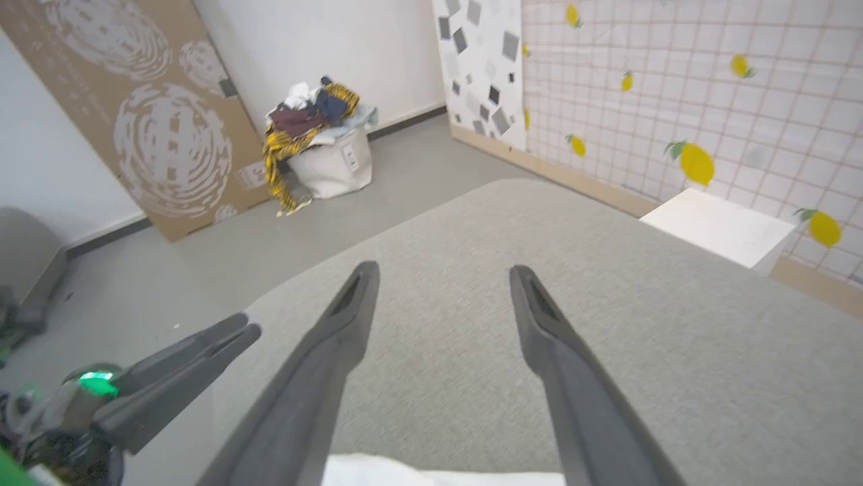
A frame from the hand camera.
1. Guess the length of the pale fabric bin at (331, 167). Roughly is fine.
32 cm
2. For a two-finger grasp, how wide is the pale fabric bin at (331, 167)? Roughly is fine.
22 cm
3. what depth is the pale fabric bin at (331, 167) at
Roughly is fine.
137 cm
